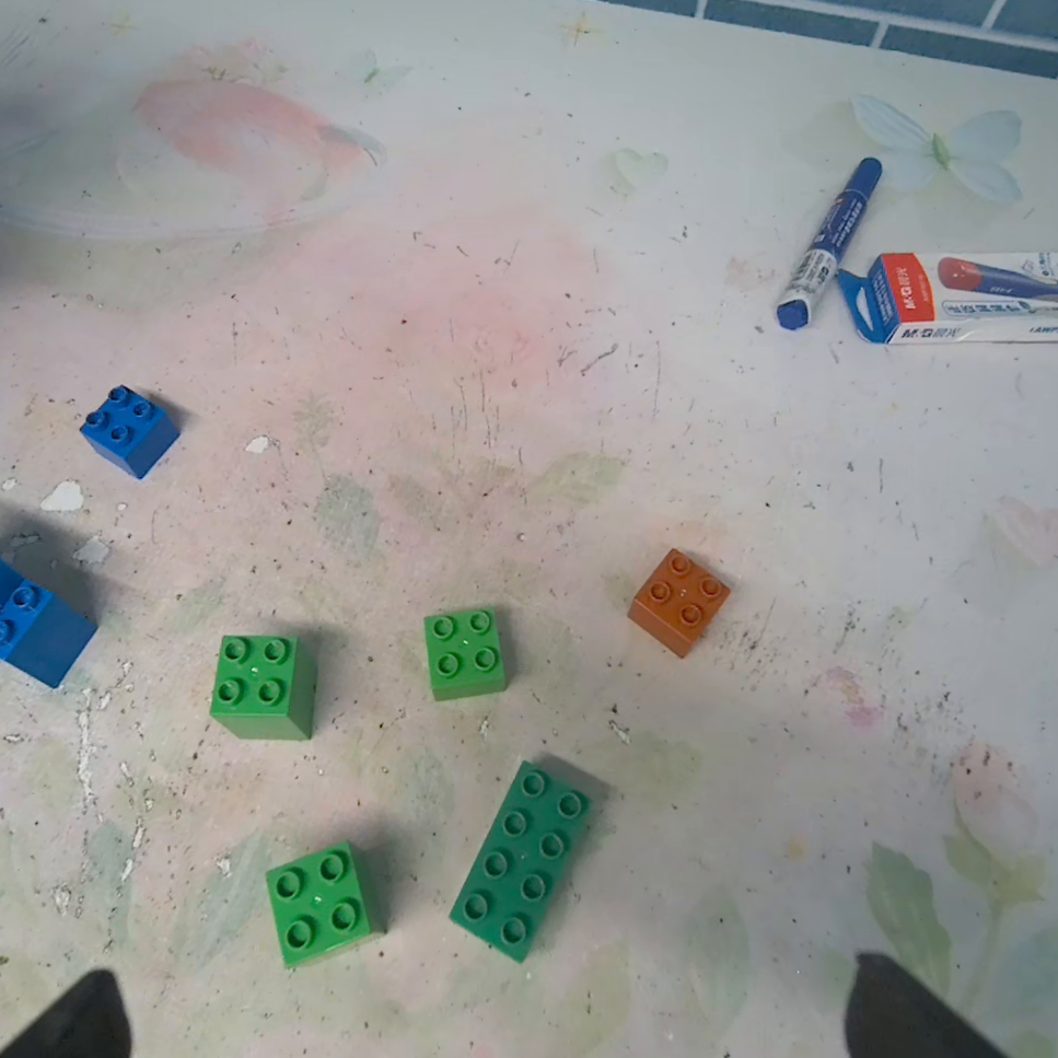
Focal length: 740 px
(1) In this picture, how far from the camera is the long green brick at pixel (512, 883)? Tell me briefly.
Solution: 11 inches, roughly.
(2) Say how far the long green brick at pixel (512, 883) is from the pen box at pixel (921, 294). Tell me briefly.
Solution: Estimated: 14 inches.
(3) Before the grasp: does the long green brick at pixel (512, 883) fit within a 0.7 inches grip aperture?
Solution: No
